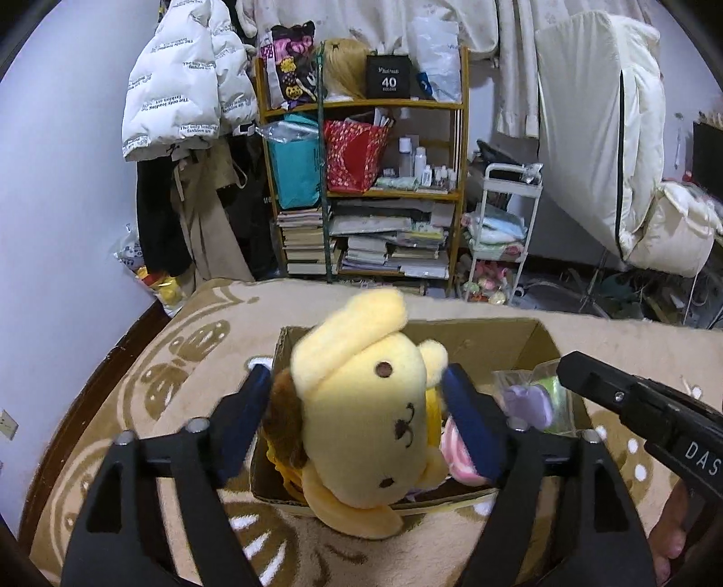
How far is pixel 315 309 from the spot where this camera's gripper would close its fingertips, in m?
0.31

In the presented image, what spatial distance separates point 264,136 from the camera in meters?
0.76

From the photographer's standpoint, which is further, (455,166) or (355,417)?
(455,166)

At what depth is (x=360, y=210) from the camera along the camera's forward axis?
1017mm

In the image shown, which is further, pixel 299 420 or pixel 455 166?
pixel 455 166

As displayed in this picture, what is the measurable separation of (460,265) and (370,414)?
1060 mm

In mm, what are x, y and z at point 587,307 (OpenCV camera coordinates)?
(949, 53, 859)

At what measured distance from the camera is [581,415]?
0.495 feet

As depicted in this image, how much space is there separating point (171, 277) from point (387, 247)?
85.3 cm

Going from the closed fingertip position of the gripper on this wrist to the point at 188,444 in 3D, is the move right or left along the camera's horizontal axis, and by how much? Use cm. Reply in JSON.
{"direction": "left", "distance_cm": 4.7}

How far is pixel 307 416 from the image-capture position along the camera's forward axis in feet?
0.31

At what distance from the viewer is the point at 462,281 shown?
1045mm

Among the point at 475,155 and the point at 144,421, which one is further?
the point at 475,155

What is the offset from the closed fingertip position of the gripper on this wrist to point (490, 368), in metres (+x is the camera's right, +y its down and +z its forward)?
(0.145, 0.045, 0.140)

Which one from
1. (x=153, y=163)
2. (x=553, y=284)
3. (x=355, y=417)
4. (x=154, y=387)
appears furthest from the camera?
(x=553, y=284)

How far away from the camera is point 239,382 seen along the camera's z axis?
31.0 centimetres

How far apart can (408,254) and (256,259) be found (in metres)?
0.62

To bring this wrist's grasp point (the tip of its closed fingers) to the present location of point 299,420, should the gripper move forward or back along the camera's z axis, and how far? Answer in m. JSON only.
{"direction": "back", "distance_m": 0.033}

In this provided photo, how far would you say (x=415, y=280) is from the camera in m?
1.11

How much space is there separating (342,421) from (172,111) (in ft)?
2.60

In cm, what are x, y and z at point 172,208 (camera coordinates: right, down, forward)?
(-63.9, -29.7, 77.4)

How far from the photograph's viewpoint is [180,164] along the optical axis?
0.72 metres

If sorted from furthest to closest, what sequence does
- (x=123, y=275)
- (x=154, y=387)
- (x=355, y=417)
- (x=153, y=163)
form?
1. (x=123, y=275)
2. (x=153, y=163)
3. (x=154, y=387)
4. (x=355, y=417)

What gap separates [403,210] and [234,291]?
0.72 meters

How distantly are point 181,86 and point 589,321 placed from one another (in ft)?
3.48

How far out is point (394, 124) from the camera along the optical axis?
893mm

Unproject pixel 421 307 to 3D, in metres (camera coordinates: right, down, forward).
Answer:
(0.103, 0.021, 0.443)
